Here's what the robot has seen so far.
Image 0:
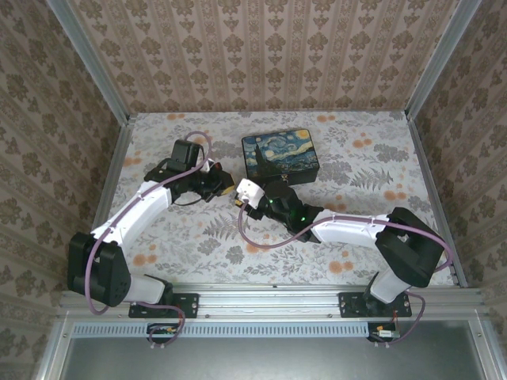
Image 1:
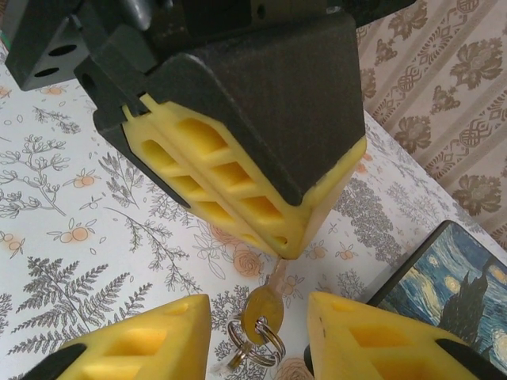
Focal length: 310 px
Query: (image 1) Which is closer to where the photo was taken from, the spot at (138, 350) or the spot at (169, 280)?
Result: spot at (138, 350)
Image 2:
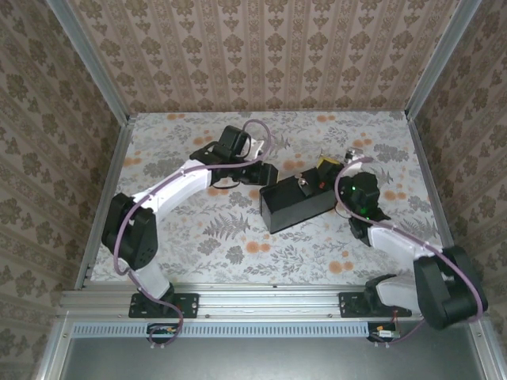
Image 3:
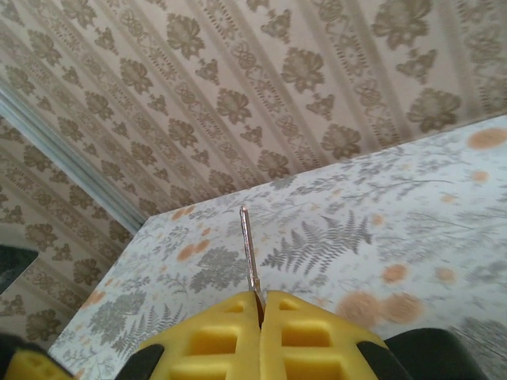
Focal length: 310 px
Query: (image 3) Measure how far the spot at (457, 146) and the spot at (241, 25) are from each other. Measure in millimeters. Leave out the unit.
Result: 338
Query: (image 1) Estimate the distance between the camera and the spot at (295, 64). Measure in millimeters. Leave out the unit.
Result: 64
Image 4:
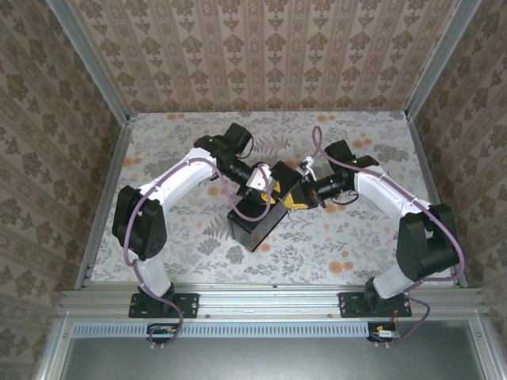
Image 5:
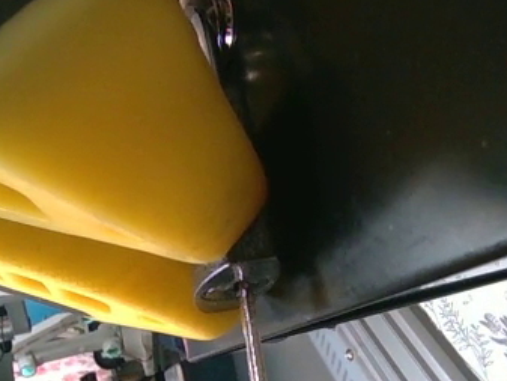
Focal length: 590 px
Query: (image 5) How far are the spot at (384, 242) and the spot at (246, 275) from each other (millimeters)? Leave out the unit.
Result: 25
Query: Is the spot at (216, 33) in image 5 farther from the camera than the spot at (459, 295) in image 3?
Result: no
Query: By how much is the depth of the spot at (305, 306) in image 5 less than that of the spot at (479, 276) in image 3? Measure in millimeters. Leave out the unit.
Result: 169
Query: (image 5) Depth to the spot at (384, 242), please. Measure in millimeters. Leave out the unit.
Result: 69
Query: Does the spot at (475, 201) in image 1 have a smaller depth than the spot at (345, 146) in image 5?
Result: no
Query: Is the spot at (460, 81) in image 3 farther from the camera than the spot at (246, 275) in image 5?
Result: yes
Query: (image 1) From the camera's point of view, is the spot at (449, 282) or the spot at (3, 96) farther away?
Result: spot at (3, 96)
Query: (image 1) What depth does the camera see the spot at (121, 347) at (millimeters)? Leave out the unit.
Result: 67
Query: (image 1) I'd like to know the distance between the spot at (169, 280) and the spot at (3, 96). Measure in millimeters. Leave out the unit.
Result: 266
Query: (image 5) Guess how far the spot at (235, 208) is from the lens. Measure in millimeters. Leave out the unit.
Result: 79
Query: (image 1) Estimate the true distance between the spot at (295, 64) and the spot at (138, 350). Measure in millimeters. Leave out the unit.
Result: 74
